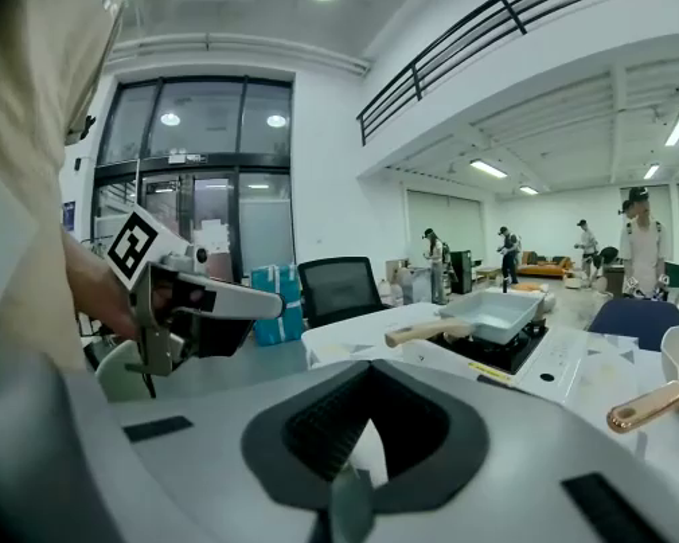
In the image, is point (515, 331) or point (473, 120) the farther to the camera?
point (473, 120)

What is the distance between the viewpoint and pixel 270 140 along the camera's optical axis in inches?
124.43

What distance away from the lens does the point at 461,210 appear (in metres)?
4.650

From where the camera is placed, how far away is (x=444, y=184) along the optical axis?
4.283m

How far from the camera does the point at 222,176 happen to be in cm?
300.1

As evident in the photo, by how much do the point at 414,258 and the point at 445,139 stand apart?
8.094 feet

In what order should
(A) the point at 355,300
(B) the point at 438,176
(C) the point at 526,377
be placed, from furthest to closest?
(B) the point at 438,176 > (A) the point at 355,300 > (C) the point at 526,377

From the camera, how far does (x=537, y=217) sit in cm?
394.0

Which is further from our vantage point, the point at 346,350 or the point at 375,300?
the point at 375,300

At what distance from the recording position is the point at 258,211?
10.784 ft

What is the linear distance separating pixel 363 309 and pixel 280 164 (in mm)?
3139

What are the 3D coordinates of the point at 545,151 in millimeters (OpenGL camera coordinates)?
(3488, 2101, -2084)

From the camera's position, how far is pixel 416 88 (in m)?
1.997

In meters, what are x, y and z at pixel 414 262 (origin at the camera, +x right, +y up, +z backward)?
(1.624, 0.185, -4.180)

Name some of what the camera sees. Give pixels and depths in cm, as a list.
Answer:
- pan (504, 313): 37.3 cm

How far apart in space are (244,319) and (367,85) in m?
4.900

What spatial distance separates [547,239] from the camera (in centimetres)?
374.2

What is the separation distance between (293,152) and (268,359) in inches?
121.85
